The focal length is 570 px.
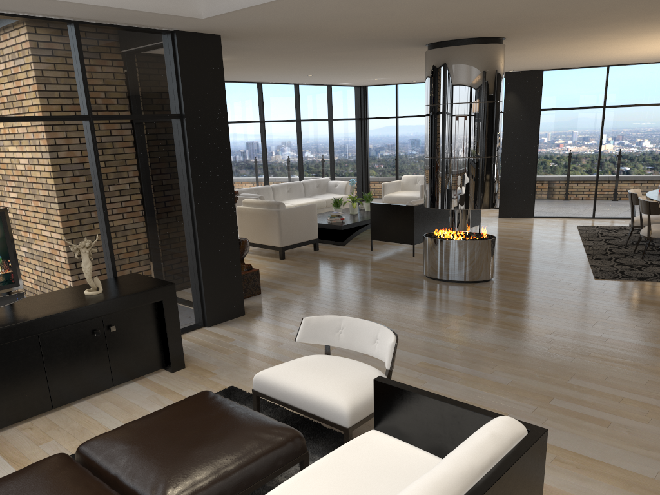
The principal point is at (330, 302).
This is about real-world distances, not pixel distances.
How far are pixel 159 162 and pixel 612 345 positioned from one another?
429 centimetres

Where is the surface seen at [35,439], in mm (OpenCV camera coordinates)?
(-1928, 903, 3728)

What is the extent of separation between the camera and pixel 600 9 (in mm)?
4767

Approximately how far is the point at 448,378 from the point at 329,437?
1.25 m

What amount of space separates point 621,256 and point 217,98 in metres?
5.79

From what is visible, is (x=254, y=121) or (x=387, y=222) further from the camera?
(x=254, y=121)

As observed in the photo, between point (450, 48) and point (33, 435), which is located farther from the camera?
point (450, 48)

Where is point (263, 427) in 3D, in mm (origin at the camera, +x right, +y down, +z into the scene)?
(-328, 624, 2825)

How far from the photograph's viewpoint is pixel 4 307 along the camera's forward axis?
13.4 feet

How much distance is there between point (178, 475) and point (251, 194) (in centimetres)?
822

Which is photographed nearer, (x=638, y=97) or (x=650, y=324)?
(x=650, y=324)

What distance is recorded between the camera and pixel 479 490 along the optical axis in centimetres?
183

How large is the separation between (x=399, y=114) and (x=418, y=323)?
847cm

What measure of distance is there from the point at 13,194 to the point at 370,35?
360cm

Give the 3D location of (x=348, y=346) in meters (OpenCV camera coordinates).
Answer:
(0.12, 0.29, 3.77)

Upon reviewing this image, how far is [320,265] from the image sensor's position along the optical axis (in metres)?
8.09

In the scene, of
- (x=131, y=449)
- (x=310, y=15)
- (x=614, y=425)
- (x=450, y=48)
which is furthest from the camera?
(x=450, y=48)

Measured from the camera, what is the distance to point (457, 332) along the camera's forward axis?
5.31 m

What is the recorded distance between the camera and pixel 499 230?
400 inches

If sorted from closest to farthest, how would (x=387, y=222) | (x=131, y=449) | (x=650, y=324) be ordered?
1. (x=131, y=449)
2. (x=650, y=324)
3. (x=387, y=222)

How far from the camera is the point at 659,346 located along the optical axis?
4.82 m

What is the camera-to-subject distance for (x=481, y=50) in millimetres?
6128

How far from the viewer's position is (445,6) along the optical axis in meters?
4.40
